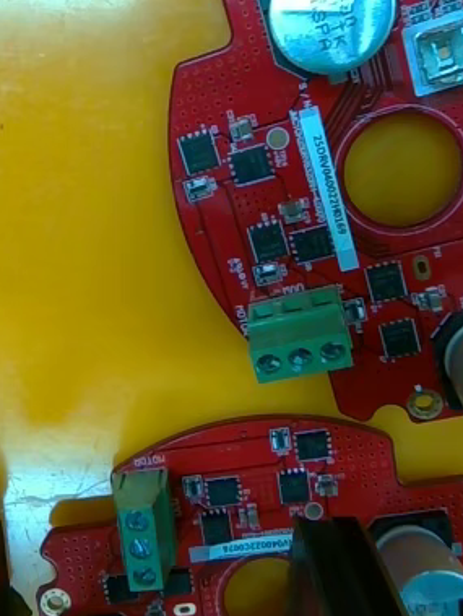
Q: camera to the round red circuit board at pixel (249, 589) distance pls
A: 5.3 in
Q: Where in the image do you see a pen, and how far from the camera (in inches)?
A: pen not visible
